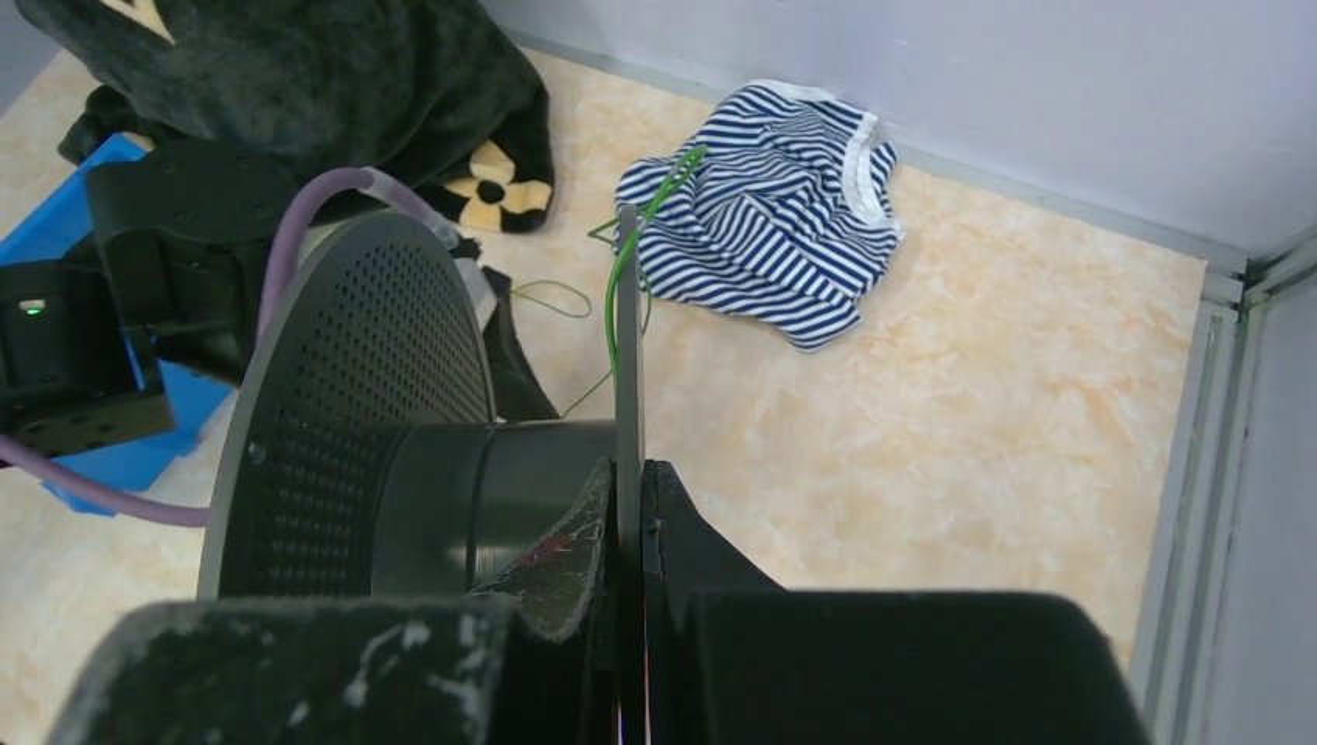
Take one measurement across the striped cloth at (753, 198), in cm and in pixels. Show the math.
Physical size ≈ 21.7 cm
Opposite edges: (646, 160), (893, 249)
Apparent size = √((893 - 646)² + (249 - 160)²) = 263 px
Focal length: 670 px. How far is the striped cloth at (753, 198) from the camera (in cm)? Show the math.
Depth = focal length · physical size / apparent size = 670 · 21.7 / 263 = 55.3 cm
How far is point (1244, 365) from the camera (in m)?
0.552
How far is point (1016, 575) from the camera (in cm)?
48.4
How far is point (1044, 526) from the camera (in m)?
0.493
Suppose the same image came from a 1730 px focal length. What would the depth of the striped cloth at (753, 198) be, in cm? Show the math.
Depth = focal length · physical size / apparent size = 1730 · 21.7 / 263 = 142.7 cm
